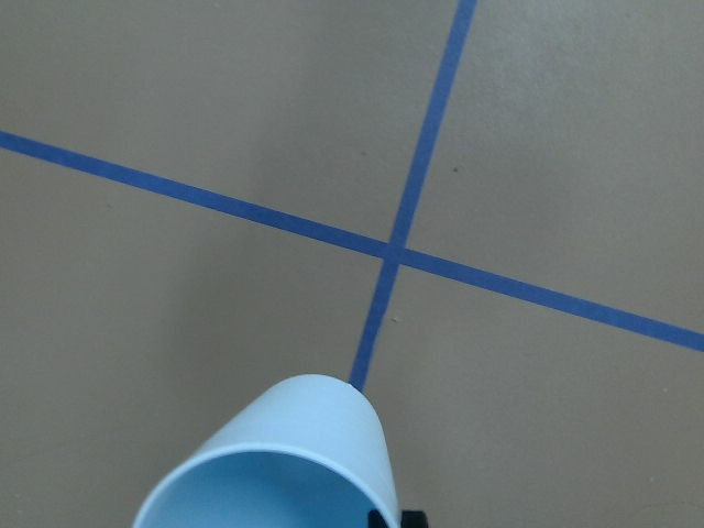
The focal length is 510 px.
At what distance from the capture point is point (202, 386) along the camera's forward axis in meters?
0.312

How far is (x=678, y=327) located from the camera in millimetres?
292

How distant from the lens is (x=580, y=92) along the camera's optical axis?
289 millimetres

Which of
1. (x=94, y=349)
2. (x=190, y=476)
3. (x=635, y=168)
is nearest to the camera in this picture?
(x=190, y=476)

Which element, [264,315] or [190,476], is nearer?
[190,476]

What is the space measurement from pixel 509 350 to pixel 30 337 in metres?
0.296

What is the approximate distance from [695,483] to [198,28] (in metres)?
0.398

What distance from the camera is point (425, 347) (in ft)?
0.992

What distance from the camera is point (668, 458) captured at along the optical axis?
29.6 centimetres

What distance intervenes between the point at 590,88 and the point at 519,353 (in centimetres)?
15.8

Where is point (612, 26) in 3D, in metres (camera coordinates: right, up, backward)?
(0.147, 0.133, -0.286)

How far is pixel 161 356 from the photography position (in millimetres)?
313

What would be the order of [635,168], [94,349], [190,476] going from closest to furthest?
[190,476] < [635,168] < [94,349]

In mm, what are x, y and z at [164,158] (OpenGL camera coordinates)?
(-114, 63, -308)

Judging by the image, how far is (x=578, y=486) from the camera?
30.0cm

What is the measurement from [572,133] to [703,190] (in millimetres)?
81

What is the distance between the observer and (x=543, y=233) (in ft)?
0.966

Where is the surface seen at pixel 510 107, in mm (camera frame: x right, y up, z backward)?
(91, 89, -292)

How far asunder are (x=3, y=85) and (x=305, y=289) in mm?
225

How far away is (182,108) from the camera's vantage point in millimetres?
305

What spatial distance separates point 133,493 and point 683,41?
0.423 m

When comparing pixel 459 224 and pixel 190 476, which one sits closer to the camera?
pixel 190 476

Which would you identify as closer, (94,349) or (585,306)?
(585,306)
